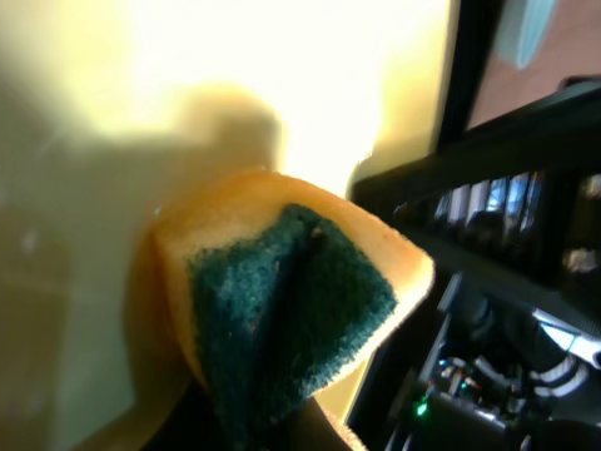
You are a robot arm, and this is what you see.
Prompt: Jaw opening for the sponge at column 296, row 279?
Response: 44 millimetres.

